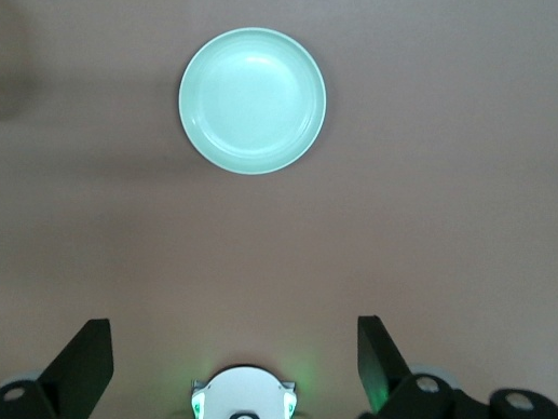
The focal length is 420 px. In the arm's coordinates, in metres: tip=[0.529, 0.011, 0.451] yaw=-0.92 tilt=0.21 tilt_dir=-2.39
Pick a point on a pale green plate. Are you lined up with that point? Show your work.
Pale green plate: pixel (252, 95)
Going straight down, the gripper lands at: (251, 102)
Offset right in the image ≈ 0.001 m
Offset up in the image ≈ 0.010 m
Image right, in the arm's axes = (cos(yaw), sin(yaw)) = (cos(-0.92), sin(-0.92)) = (0.606, -0.796)
Image up, in the arm's axes = (-sin(yaw), cos(yaw)) = (0.796, 0.606)
Move = offset right * image right + offset up * image up = 0.001 * (0.606, -0.796) + 0.010 * (0.796, 0.606) = (0.009, 0.005) m
New position = tip + move = (0.529, 0.011) + (0.009, 0.005) = (0.538, 0.016) m
Length of the move = sqrt(0.009^2 + 0.005^2) = 0.010 m
Lined up (within 0.02 m)? 0.010 < 0.02, so yes
